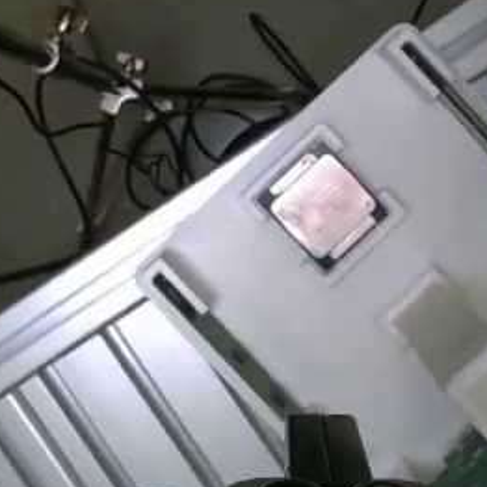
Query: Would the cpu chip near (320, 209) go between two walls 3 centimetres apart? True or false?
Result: false
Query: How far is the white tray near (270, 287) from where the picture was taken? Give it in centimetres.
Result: It's roughly 37.9 centimetres from the lens.
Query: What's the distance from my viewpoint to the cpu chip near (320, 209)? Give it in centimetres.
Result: The depth is 36.7 centimetres.
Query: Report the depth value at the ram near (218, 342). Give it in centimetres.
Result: 36.4 centimetres, roughly.
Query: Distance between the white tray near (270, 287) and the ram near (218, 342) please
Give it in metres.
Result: ~0.039 metres
